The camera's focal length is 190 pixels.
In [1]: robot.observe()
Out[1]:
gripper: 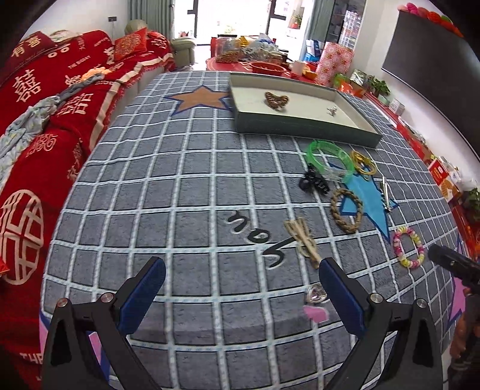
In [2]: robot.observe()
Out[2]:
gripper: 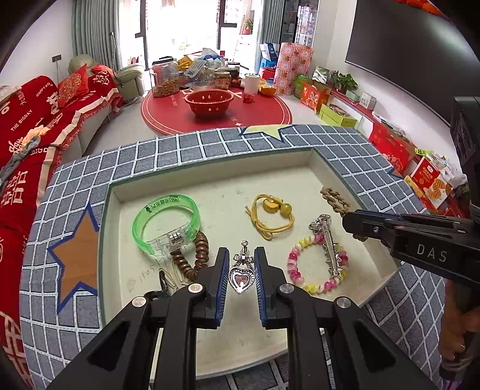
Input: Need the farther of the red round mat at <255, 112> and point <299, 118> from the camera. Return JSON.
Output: {"estimate": "point <299, 118>"}
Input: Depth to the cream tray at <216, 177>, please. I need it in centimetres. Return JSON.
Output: {"estimate_cm": 23.3}
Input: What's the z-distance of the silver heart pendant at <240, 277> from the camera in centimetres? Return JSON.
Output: {"estimate_cm": 11.9}
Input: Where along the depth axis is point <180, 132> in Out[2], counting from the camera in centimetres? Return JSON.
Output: {"estimate_cm": 54.2}
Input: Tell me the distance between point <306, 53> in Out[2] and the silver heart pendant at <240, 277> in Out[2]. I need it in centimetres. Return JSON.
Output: {"estimate_cm": 259.2}
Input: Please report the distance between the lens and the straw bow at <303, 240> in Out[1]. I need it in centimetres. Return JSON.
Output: {"estimate_cm": 16.7}
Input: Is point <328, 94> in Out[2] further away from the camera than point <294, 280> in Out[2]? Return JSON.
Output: {"estimate": true}
